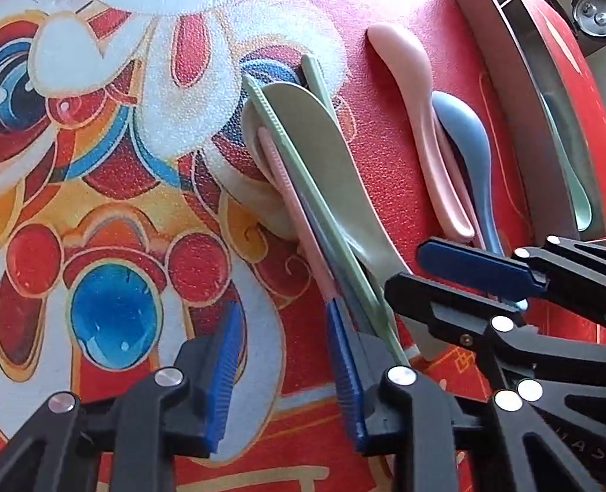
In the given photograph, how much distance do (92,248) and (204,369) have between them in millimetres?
68

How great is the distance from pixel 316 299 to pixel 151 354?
0.07 meters

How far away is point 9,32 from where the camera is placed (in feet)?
0.34

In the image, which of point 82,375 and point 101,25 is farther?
point 101,25

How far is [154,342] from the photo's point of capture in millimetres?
120

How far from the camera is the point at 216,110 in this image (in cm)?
14.5

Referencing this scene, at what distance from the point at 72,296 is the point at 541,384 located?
0.15m

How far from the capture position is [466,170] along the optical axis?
0.20 meters

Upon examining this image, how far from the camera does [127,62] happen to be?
0.13 metres

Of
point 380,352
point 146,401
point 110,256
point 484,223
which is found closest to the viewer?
point 146,401

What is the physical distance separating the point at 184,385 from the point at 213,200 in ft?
0.27

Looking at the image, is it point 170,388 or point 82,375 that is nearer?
point 170,388

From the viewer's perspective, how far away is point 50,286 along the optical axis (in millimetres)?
106

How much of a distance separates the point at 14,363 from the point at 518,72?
0.35 m

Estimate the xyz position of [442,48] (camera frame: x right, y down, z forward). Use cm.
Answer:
(11.0, -14.9, 22.8)

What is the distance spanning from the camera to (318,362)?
0.478ft

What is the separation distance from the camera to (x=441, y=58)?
0.22 metres

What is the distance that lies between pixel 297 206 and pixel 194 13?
117 millimetres

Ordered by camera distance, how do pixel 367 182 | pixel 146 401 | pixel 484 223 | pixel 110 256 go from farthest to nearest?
pixel 484 223
pixel 367 182
pixel 110 256
pixel 146 401

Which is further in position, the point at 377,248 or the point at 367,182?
the point at 367,182

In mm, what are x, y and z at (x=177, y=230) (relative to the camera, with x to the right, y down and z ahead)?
(-48, -6, 131)

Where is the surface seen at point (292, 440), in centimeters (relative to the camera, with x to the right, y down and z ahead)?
(-0.4, 8.3, 13.5)

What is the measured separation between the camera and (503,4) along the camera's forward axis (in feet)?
0.94
